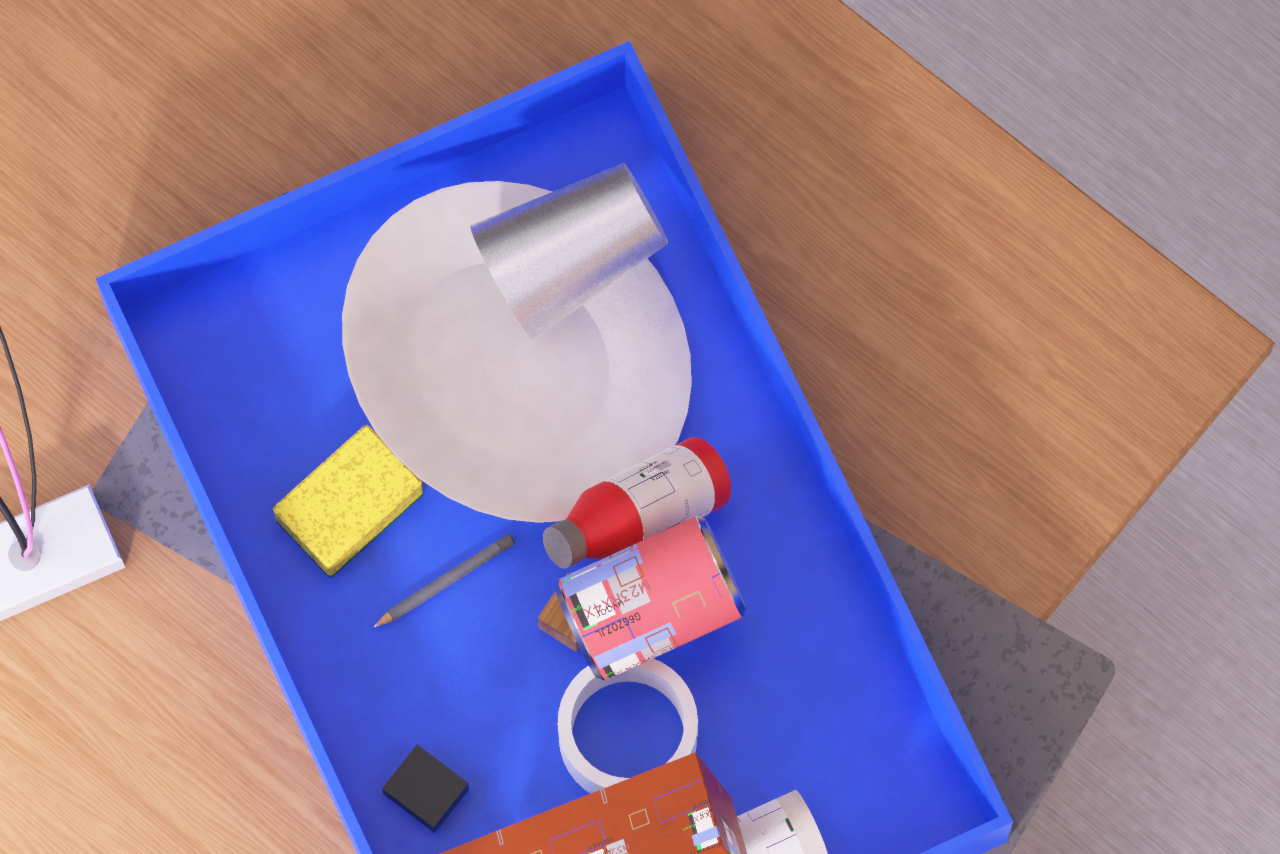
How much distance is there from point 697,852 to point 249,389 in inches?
19.65

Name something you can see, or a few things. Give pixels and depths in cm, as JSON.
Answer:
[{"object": "plate", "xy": [497, 381], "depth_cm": 396.2}, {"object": "can", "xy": [650, 598], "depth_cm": 383.6}]

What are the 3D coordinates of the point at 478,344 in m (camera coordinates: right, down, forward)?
(-0.110, -0.056, 3.967)

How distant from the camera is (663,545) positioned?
384.9 cm

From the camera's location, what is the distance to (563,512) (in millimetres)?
3922

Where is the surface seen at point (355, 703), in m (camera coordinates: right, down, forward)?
(-0.193, 0.188, 3.945)

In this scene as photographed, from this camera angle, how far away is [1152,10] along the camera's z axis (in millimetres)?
4796

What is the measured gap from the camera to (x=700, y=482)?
154.08 inches

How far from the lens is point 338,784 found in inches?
151.87

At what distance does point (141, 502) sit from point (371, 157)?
0.28 m

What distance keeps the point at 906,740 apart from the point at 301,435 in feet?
1.52

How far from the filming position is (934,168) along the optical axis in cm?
404.2

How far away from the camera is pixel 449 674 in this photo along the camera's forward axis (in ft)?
12.96

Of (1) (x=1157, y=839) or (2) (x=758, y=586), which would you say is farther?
(1) (x=1157, y=839)

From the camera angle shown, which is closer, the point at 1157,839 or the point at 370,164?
the point at 370,164

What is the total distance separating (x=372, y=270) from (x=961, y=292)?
0.41m

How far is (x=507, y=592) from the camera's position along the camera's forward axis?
3.96 metres
